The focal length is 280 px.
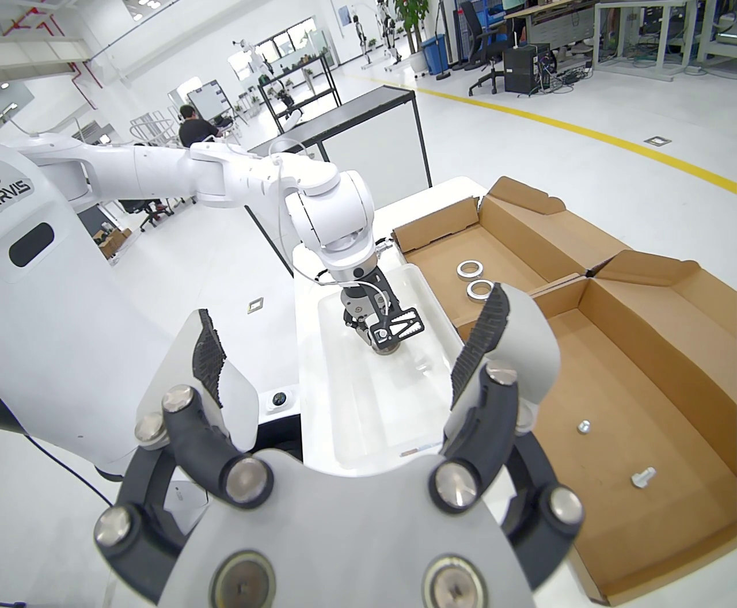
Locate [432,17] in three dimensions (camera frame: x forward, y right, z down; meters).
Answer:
(4.302, 1.327, -4.621)

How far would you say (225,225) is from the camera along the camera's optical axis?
3.401m

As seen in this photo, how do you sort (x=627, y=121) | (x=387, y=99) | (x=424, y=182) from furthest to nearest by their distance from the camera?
(x=627, y=121)
(x=424, y=182)
(x=387, y=99)

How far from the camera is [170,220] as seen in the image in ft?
15.385

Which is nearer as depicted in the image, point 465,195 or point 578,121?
point 465,195

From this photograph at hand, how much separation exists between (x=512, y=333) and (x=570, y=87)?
159.43 inches

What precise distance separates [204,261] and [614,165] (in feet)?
11.451

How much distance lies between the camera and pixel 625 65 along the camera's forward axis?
2.499 m

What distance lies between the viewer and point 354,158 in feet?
3.411

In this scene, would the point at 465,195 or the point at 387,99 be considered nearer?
the point at 465,195

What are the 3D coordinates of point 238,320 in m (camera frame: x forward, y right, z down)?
(1.913, -0.794, 0.182)

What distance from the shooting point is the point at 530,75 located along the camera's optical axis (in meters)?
2.750

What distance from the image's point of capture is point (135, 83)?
16.147ft

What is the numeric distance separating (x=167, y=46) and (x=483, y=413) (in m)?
7.306

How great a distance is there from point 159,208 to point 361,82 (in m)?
4.339

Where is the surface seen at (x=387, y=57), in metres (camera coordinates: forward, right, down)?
(5.351, 0.686, -4.779)

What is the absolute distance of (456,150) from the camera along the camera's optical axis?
8.366 feet

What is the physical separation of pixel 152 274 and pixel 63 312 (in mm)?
3473

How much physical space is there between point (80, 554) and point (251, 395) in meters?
1.654

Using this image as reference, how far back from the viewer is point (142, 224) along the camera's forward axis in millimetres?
4738

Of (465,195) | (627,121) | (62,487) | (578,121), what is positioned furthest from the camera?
(578,121)

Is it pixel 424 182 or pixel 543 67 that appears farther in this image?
pixel 543 67

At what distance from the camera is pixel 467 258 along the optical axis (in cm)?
60.0
